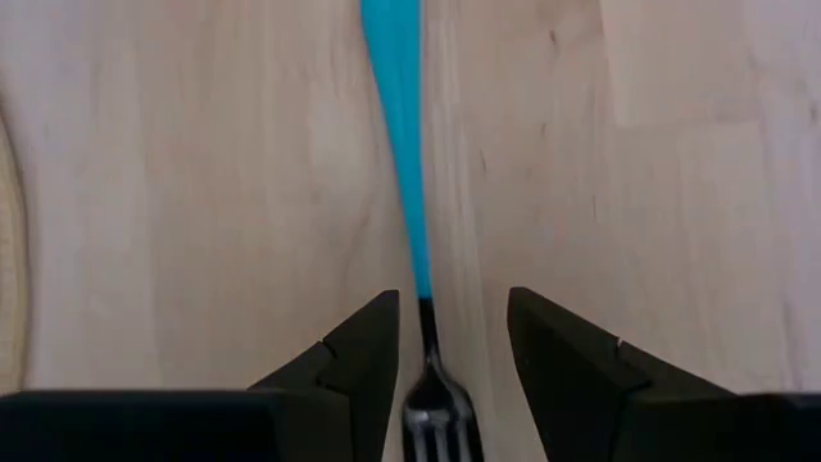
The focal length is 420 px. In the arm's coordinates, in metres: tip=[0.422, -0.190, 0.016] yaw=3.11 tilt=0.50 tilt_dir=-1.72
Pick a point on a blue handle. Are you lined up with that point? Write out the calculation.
Blue handle: at (400, 153)
Going straight down, the gripper lands at: (447, 302)
Error right in the picture ≈ -0.013 m
Error up in the picture ≈ 0.043 m
Picture right, in the arm's axes = (cos(yaw), sin(yaw)) = (cos(3.11), sin(3.11)) = (-1.000, 0.032)
Picture up, in the arm's axes = (-sin(yaw), cos(yaw)) = (-0.032, -1.000)
Move = error right * picture right + error up * picture up = -0.013 * (-1.000, 0.032) + 0.043 * (-0.032, -1.000) = (0.012, -0.043) m
Goal = tip + move = (0.422, -0.190) + (0.012, -0.043) = (0.434, -0.233) m
Length of the move = sqrt(0.012^2 + (-0.043)^2) = 0.045 m
Lined up (within 0.02 m)? 0.045 >= 0.02, so no
